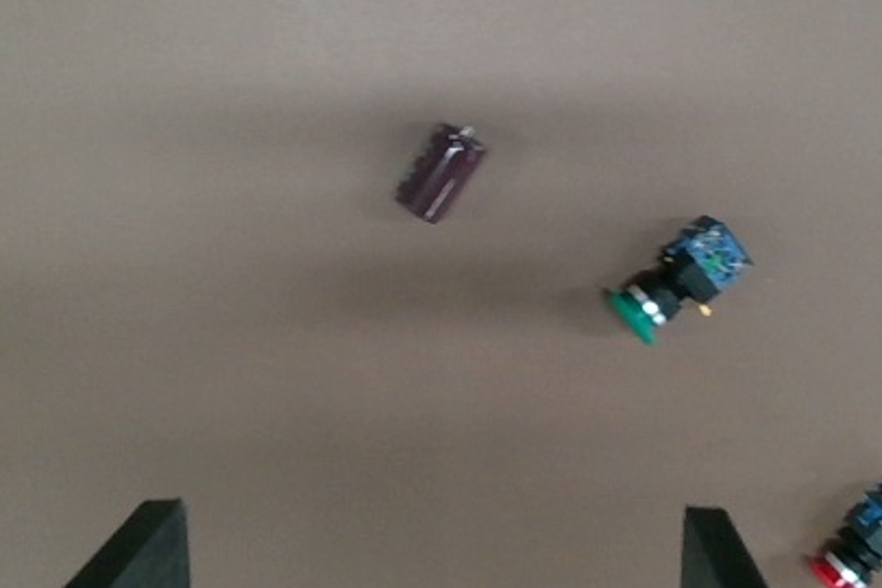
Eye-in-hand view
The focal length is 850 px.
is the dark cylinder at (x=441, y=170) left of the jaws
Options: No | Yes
Yes
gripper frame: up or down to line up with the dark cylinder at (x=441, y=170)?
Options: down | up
up
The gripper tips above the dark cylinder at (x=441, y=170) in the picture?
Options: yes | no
no
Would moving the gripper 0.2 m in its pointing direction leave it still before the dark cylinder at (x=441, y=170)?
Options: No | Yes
Yes
